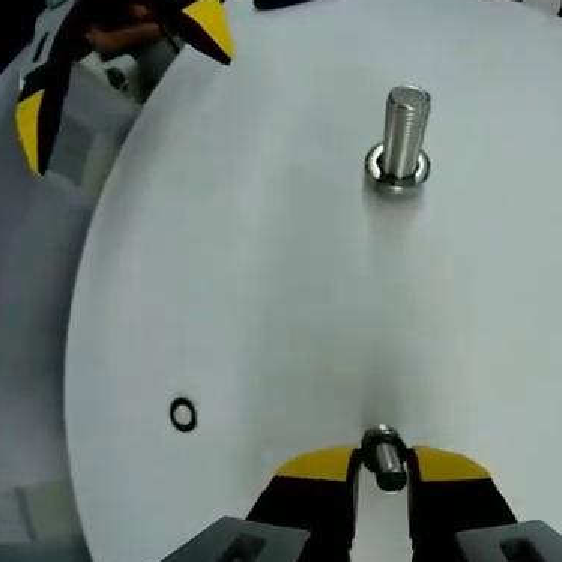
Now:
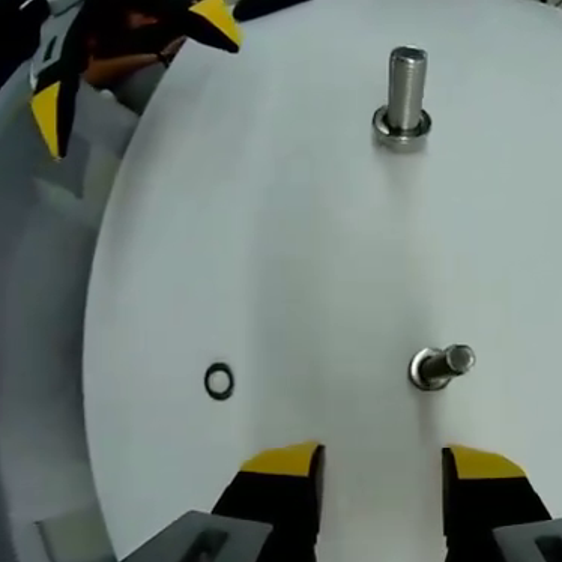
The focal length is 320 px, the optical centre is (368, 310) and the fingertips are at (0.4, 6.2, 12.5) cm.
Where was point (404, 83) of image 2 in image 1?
[402, 130]
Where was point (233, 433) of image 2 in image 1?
[195, 462]
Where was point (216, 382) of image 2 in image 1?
[180, 415]
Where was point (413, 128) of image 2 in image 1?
[409, 176]
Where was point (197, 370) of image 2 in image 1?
[164, 401]
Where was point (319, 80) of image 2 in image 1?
[322, 96]
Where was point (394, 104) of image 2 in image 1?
[389, 149]
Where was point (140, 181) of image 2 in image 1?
[130, 188]
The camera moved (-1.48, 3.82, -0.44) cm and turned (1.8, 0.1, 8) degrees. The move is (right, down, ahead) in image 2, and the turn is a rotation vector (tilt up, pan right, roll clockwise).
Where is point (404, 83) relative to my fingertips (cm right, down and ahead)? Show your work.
In image 1: (402, 130)
Lens distortion: too large to triangulate
Depth by eye ≈ 13.3 cm
Right of the camera ≈ 1.8 cm
Down from the camera ≈ -11.6 cm
From the fingertips = (right, down, depth) − fingertips = (1.8, -11.6, 13.3) − (0.4, 6.2, 12.5) = (1.4, -17.8, 0.8) cm
Would the fingertips close on that exact spot? no
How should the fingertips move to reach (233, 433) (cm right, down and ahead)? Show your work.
In image 1: (195, 462)
Lens distortion: too large to triangulate
Depth by eye ≈ 14.1 cm
Right of the camera ≈ -6.7 cm
Down from the camera ≈ 6.2 cm
From the fingertips = (right, down, depth) − fingertips = (-6.7, 6.2, 14.1) − (0.4, 6.2, 12.5) = (-7.1, 0.0, 1.6) cm
Would the fingertips close on that exact spot? no
